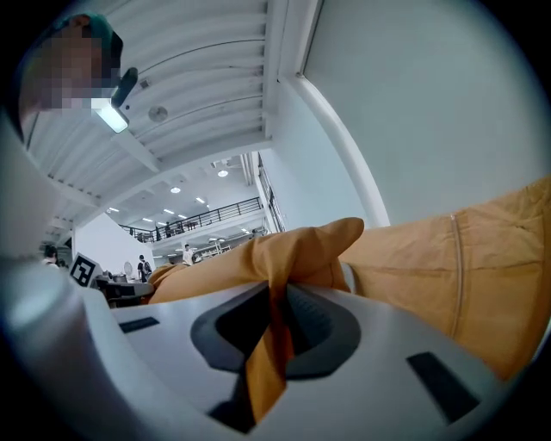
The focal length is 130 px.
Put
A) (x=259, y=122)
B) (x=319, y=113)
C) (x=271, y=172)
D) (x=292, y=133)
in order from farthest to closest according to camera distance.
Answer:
(x=271, y=172) → (x=259, y=122) → (x=292, y=133) → (x=319, y=113)

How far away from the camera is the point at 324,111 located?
80.7cm

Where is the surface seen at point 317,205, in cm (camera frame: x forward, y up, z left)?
(124.3, 11.8, -40.0)

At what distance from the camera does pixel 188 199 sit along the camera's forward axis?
16.553 ft

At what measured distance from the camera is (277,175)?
2348mm

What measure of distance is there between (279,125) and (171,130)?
4.854 ft

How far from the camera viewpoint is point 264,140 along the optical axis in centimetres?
192.0

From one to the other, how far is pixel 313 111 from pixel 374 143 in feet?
1.68

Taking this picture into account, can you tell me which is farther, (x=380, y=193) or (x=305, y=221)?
(x=305, y=221)

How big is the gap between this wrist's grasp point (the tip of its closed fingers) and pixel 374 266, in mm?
820

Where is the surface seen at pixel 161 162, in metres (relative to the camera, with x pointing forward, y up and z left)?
(1.631, 0.913, 1.911)

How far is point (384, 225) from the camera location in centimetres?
65.8

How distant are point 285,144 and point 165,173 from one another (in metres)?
1.93

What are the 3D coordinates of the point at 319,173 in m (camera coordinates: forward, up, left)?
(1.026, 0.368, -0.362)

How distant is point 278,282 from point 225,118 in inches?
84.34

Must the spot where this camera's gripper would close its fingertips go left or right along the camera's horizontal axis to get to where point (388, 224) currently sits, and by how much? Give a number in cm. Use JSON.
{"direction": "right", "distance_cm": 70.3}

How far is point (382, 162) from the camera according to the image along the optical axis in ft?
1.97

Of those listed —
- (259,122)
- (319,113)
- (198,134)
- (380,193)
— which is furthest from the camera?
(259,122)

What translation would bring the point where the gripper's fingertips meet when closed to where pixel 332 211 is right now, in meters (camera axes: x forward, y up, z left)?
(0.904, 0.101, -0.465)

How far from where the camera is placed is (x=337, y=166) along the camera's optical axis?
78.5 cm

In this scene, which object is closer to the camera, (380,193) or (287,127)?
(380,193)

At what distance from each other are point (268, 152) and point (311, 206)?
5.652ft

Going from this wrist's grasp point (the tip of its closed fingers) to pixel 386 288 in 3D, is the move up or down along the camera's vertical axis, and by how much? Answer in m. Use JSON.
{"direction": "down", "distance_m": 0.354}

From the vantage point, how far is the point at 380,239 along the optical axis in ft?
1.87

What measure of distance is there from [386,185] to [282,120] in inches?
52.65

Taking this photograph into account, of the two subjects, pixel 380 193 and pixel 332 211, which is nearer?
pixel 380 193

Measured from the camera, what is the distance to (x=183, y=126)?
131.8cm
